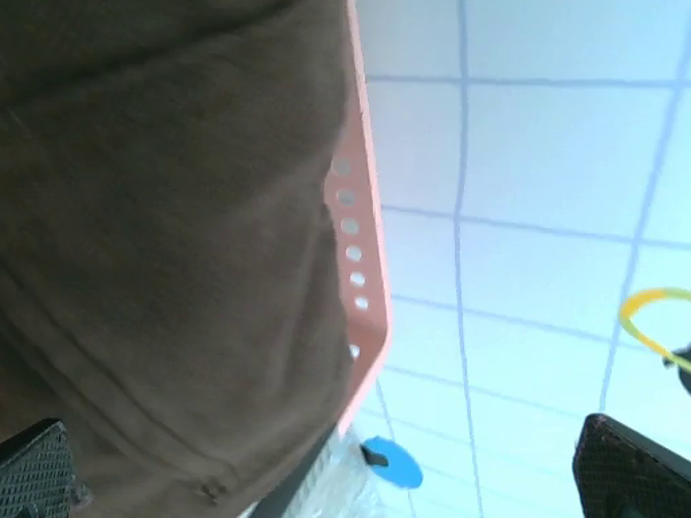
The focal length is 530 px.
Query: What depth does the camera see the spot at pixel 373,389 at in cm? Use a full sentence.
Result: By my estimate, the spot at pixel 373,389 is 41.9 cm from the camera.
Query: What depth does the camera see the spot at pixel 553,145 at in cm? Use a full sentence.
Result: By my estimate, the spot at pixel 553,145 is 22.2 cm from the camera.
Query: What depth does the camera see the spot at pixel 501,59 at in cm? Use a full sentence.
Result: By my estimate, the spot at pixel 501,59 is 20.7 cm from the camera.
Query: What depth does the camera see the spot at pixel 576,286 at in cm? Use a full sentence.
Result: By my estimate, the spot at pixel 576,286 is 26.5 cm from the camera.
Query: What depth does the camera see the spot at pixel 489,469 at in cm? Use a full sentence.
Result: By my estimate, the spot at pixel 489,469 is 42.3 cm from the camera.
